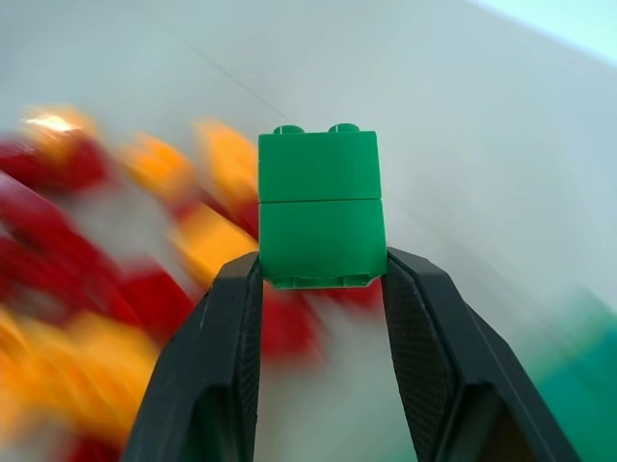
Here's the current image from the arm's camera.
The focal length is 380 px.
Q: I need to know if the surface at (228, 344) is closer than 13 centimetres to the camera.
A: Yes
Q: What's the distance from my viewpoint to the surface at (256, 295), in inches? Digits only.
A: 3.2
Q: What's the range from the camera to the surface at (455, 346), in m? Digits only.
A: 0.060
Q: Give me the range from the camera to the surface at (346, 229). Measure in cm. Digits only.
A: 9.3
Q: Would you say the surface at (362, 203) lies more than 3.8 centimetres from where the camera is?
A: Yes
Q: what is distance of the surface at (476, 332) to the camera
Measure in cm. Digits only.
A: 6.3
